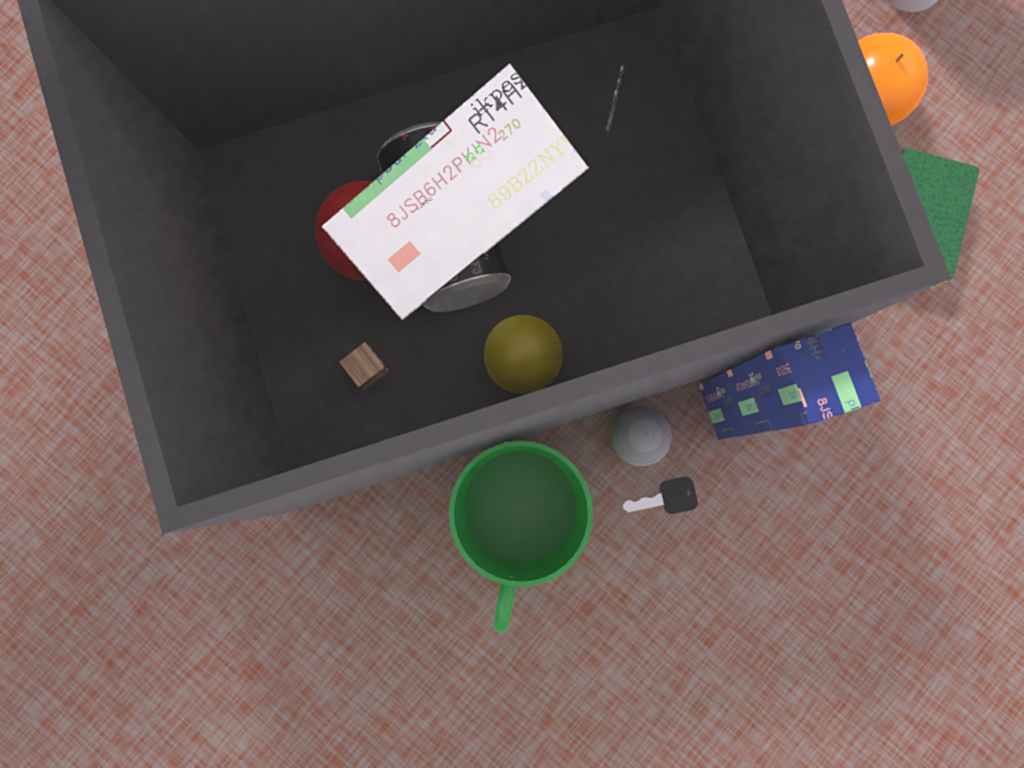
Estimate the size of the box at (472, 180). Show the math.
Actual size ≈ 13.2 cm
Endpoints: (363, 274), (548, 116)
Size in the image = √((548 - 363)² + (274 - 116)²) = 243 px
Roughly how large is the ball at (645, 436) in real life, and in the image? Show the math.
Actual size ≈ 4.1 cm
Endpoints: (611, 436), (670, 436)
Size in the image = 670 - 611 = 59 px
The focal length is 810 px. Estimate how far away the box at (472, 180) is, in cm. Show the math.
Depth = focal length · actual size / size in the image = 810 · 13.2 / 243 = 44.0 cm
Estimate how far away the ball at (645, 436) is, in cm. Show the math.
Depth = focal length · actual size / size in the image = 810 · 4.1 / 59 = 56.3 cm
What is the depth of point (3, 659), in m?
0.59
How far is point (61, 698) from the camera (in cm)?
59.0
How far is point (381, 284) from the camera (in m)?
0.45
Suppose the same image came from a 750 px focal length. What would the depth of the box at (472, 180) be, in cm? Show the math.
Depth = focal length · actual size / size in the image = 750 · 13.2 / 243 = 40.7 cm
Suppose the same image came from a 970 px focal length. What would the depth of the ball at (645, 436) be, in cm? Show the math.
Depth = focal length · actual size / size in the image = 970 · 4.1 / 59 = 67.4 cm
